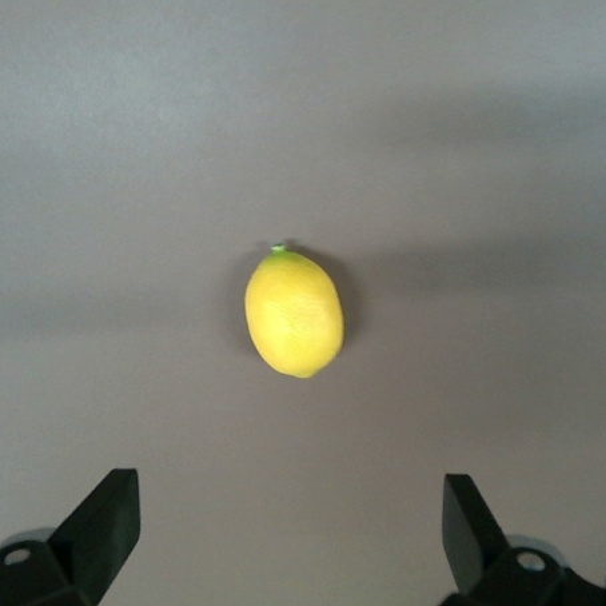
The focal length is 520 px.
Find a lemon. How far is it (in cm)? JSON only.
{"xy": [295, 318], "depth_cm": 33.3}
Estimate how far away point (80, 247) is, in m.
0.376
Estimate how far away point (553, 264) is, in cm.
38.2
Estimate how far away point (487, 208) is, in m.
0.368
